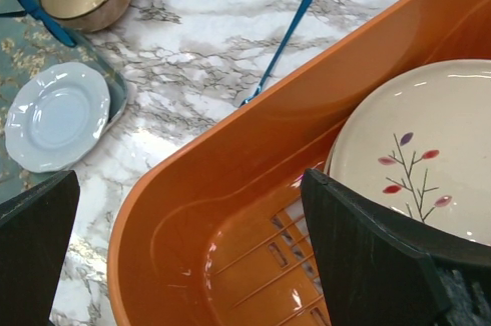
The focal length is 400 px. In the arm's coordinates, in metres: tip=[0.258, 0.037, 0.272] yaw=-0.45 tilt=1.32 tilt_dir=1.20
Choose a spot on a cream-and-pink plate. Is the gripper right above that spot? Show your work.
Cream-and-pink plate: at (429, 146)
Spot straight below the gripper: (270, 256)
Error right in the image ≈ 0.135 m
Error up in the image ≈ 0.068 m
Image right, in the arm's axes = (cos(yaw), sin(yaw)) = (cos(-0.45), sin(-0.45)) = (0.900, -0.435)
Image up, in the arm's axes = (-sin(yaw), cos(yaw)) = (0.435, 0.900)
Move = error right * image right + error up * image up = 0.135 * (0.900, -0.435) + 0.068 * (0.435, 0.900) = (0.151, 0.002) m
Target = tip + move = (0.258, 0.037) + (0.151, 0.002) = (0.409, 0.039) m
Distance to move = sqrt(0.151^2 + 0.002^2) = 0.151 m
Lined up (within 0.02 m)? 0.151 >= 0.02, so no
